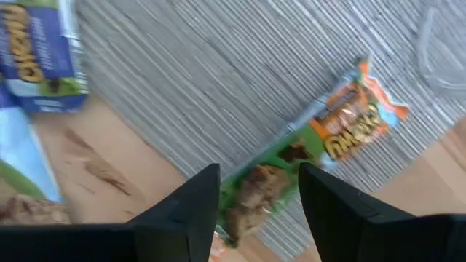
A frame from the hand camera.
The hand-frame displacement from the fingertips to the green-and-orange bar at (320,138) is 0.031 metres right, 0.012 metres up and 0.012 metres forward.
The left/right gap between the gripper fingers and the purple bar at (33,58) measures 0.106 metres left.
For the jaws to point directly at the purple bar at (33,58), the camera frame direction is up.
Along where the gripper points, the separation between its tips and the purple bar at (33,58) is 0.018 metres.
